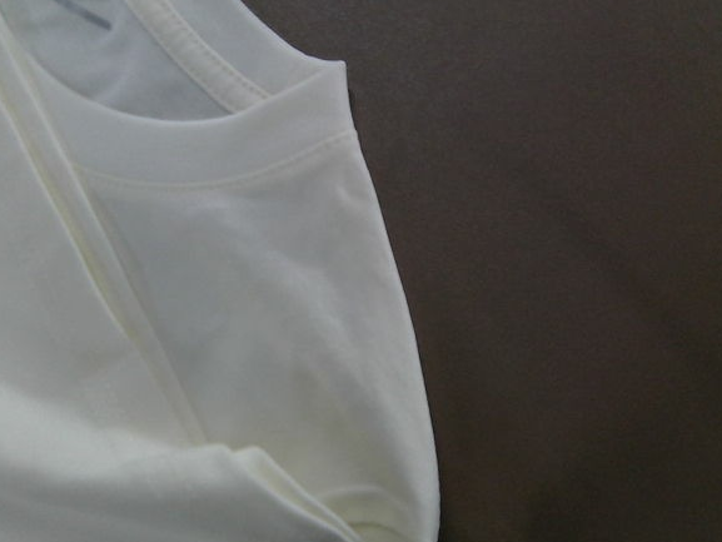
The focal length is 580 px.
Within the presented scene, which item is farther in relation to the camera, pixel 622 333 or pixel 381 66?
pixel 381 66

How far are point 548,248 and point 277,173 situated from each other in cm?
8.2

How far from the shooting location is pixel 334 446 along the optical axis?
16.1cm

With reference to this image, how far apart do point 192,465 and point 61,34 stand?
0.149 meters

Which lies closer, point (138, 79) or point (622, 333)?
point (622, 333)

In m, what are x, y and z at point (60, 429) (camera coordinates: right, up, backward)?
(-0.090, -0.047, -0.173)

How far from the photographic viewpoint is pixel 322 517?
0.161 m

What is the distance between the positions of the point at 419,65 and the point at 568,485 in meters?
0.128

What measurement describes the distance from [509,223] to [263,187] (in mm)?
73

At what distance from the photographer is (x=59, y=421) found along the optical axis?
0.174m

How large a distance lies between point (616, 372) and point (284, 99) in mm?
124

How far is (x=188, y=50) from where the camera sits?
0.618 feet

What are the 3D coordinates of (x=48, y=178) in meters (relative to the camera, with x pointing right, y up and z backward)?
(-0.097, 0.029, -0.181)

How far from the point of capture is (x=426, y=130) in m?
0.174

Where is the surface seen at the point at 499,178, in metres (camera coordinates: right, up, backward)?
(0.041, 0.027, -0.169)

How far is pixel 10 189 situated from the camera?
182mm

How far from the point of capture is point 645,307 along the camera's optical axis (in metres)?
0.158

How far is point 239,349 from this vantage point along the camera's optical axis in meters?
0.166

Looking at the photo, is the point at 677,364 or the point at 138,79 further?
the point at 138,79

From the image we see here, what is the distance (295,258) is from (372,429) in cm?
5.3

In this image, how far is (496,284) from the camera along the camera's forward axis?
16.3 cm
